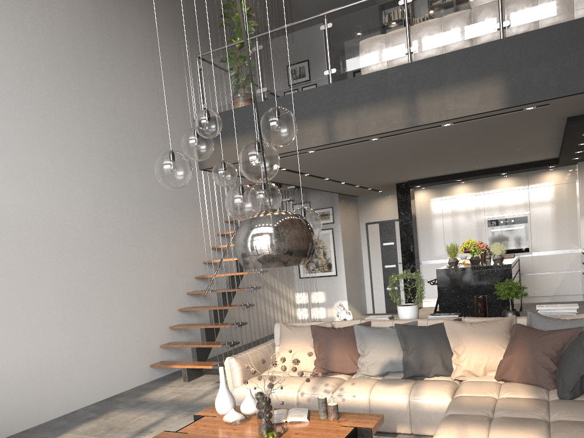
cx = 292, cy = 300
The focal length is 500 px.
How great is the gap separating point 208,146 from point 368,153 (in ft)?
10.4

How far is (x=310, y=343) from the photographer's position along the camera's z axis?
485cm

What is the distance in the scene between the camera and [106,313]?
6177 millimetres

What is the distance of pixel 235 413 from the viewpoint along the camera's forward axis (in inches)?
141

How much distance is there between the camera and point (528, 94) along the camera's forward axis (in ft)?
14.4

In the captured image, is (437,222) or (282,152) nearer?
(282,152)

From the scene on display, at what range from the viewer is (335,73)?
5.22 meters

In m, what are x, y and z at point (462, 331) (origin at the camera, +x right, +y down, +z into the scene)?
(1.44, 0.26, 4.21)

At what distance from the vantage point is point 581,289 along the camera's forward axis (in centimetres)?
853

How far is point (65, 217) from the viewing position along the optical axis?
225 inches

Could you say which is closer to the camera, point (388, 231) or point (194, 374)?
point (194, 374)

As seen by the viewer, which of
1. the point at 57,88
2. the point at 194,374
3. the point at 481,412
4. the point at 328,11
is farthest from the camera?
the point at 194,374

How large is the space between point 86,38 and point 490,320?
568 cm

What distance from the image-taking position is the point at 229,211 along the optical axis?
10.6 ft

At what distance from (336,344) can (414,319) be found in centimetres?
79

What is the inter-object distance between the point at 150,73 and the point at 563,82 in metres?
5.33

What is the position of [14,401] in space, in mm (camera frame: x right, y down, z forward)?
(-2814, 1024, 5064)

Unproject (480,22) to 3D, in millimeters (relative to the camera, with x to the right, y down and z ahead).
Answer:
(1721, -2536, 4557)

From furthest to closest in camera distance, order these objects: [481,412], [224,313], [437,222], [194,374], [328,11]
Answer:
[437,222]
[224,313]
[194,374]
[328,11]
[481,412]

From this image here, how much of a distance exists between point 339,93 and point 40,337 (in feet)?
13.4

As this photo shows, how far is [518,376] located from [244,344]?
5741mm

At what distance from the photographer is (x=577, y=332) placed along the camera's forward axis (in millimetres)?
3680
